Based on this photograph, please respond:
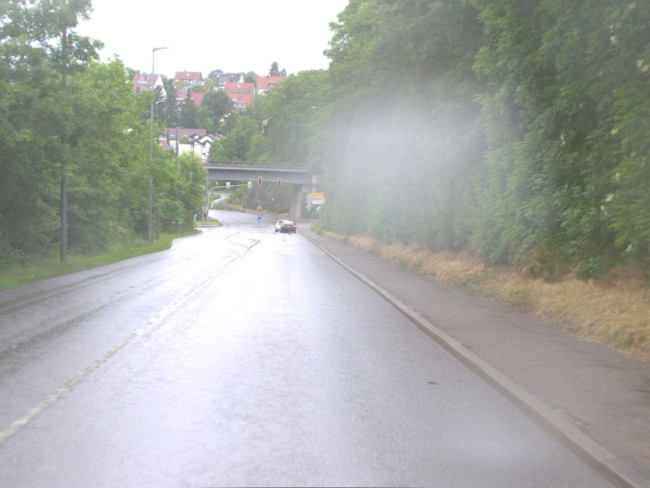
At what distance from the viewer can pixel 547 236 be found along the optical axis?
1112 inches

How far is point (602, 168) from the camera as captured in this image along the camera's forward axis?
74.4ft

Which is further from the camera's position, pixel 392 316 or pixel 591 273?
pixel 591 273

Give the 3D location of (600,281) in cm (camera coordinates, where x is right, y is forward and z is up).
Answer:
(446, 2263, -61)

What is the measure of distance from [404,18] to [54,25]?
10083 mm

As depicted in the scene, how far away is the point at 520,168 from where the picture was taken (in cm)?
3212

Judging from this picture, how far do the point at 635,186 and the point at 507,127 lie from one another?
1320cm

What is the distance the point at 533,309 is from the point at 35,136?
45.9 feet

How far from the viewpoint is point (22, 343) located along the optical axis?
1674 cm

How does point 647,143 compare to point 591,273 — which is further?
point 591,273

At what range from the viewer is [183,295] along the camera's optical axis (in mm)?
27086

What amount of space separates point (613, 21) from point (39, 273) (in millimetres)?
17114

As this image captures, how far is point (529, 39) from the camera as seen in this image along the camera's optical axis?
28.9 m

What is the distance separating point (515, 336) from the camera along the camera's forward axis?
17799 millimetres

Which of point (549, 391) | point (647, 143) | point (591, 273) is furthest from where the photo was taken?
point (591, 273)

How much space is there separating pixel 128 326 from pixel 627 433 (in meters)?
10.8

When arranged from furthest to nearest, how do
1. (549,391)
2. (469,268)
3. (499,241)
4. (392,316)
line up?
(469,268)
(499,241)
(392,316)
(549,391)

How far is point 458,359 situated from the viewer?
49.5ft

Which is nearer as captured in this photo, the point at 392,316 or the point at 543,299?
the point at 392,316

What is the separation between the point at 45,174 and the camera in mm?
40924

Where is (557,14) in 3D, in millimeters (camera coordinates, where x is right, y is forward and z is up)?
(4536, 27163, 4439)

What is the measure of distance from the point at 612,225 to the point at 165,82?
5135cm

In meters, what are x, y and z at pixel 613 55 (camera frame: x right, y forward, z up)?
(4.52, 21.84, 2.92)
